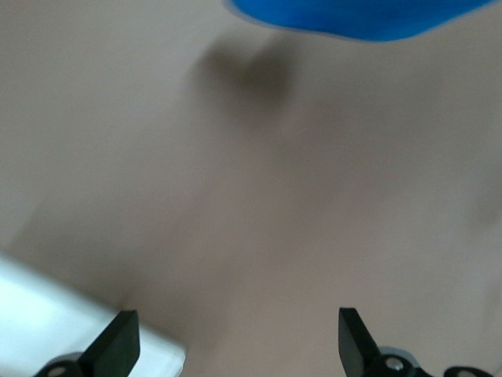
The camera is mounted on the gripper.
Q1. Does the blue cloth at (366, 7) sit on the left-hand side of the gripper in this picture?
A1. no

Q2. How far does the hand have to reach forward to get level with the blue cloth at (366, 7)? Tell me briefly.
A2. Around 2.7 in forward.

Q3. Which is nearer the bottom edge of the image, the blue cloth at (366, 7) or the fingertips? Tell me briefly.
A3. The fingertips are nearer the bottom of the image than the blue cloth at (366, 7).

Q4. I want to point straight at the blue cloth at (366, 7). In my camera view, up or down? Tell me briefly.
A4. Up from the camera's view.

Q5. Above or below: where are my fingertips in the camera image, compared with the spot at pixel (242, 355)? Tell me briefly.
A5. In the camera image, the fingertips are above the spot at pixel (242, 355).

